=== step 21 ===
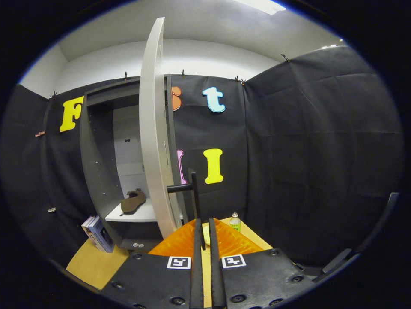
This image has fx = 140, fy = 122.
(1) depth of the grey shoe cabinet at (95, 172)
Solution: 43.2 cm
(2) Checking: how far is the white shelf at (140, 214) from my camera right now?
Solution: 50.4 cm
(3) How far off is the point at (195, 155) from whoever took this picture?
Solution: 105.2 cm
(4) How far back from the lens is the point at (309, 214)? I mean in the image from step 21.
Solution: 64.4 cm
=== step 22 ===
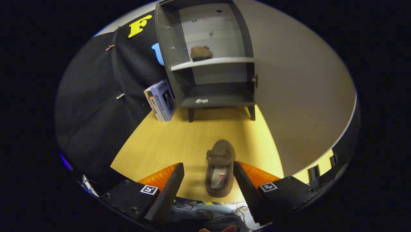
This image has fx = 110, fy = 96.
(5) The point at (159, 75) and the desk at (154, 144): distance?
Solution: 62.5 cm
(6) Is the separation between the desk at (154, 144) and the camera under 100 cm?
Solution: Yes
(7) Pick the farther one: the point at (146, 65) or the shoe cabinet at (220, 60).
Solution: The point at (146, 65)
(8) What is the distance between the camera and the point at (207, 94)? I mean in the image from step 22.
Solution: 55.1 cm
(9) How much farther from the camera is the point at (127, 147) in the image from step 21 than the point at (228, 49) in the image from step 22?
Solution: 15.0 cm
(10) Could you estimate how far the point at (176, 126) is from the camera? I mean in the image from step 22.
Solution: 57.8 cm
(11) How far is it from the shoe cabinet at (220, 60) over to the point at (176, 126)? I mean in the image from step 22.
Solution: 44.5 cm
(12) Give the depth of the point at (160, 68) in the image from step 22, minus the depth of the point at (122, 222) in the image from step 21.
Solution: 13.5 cm
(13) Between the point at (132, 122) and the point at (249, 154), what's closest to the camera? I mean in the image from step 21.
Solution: The point at (132, 122)
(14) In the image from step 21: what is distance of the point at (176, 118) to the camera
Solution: 99.8 cm
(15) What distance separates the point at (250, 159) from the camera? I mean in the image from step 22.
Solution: 34.2 cm
